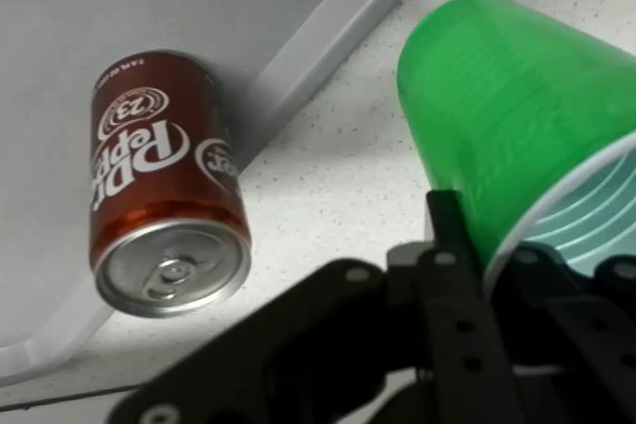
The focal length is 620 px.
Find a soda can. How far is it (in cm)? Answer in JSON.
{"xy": [169, 233], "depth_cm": 20.5}
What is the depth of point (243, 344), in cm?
9.9
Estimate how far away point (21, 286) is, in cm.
34.8
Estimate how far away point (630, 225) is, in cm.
19.2
